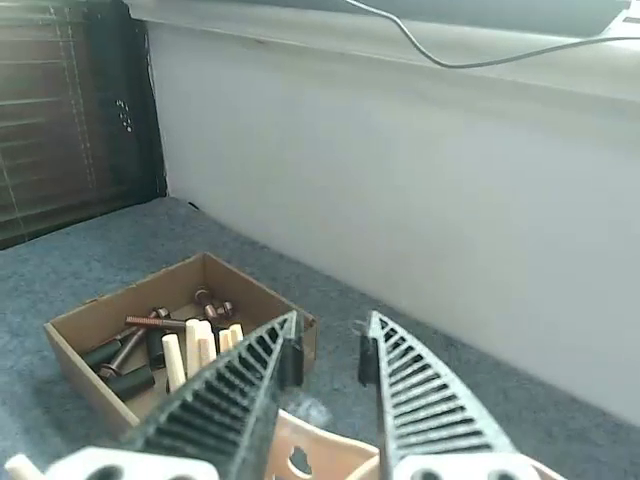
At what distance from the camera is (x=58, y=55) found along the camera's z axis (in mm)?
523

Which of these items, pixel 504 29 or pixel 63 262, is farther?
pixel 63 262

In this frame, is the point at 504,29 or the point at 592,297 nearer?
the point at 504,29

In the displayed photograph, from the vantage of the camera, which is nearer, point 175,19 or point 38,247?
point 175,19

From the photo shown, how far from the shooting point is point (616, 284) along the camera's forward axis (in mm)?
325

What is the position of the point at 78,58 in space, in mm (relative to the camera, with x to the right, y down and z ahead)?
(-302, -218, 540)

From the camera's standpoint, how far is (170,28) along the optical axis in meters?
0.523

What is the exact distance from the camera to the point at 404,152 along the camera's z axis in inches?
15.45

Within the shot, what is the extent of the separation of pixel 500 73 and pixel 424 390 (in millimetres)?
254

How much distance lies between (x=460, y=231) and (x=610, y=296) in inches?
4.71

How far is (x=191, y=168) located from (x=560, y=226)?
0.459 meters

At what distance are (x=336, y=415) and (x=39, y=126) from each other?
18.83 inches

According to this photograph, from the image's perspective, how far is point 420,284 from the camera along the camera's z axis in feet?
1.438

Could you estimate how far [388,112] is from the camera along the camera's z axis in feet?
1.271

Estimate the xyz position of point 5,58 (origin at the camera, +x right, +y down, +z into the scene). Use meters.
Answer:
(-0.353, -0.198, 0.485)

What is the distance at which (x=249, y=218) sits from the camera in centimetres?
57.0

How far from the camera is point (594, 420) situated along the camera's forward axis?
0.359m
